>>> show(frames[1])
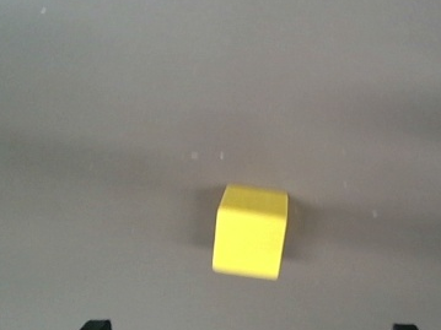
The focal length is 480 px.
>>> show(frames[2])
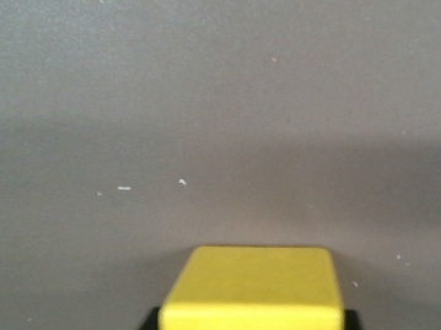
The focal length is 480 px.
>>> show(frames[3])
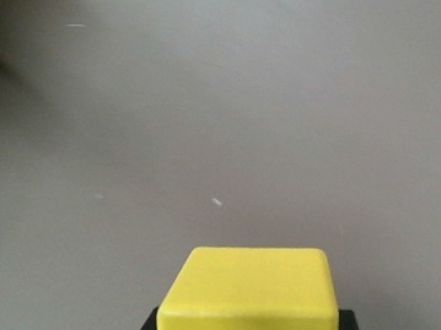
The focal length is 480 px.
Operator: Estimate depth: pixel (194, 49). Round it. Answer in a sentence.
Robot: It's about 16 inches away.
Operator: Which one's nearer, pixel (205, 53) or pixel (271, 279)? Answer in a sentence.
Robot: Pixel (271, 279) is closest.
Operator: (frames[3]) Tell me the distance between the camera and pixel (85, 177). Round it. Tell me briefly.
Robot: Around 17 inches.
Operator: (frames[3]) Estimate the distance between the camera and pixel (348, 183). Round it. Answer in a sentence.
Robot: The camera is 15 inches from pixel (348, 183).
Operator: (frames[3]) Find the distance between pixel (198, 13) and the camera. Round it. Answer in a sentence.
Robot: It's roughly 16 inches from the lens.
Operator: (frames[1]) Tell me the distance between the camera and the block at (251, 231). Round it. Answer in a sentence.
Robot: It's about 14 inches away.
